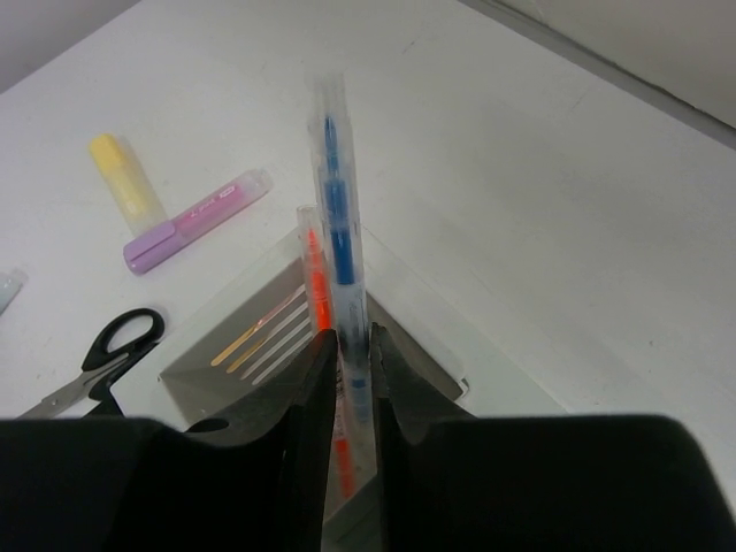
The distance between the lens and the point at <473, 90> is 35cm.
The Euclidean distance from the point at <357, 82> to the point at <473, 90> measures 10cm.
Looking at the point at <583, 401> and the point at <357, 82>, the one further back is the point at <357, 82>.
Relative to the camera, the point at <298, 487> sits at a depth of 7cm.
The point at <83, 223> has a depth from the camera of 37cm.
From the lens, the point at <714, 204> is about 28cm away.
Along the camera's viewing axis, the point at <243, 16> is 44cm out.
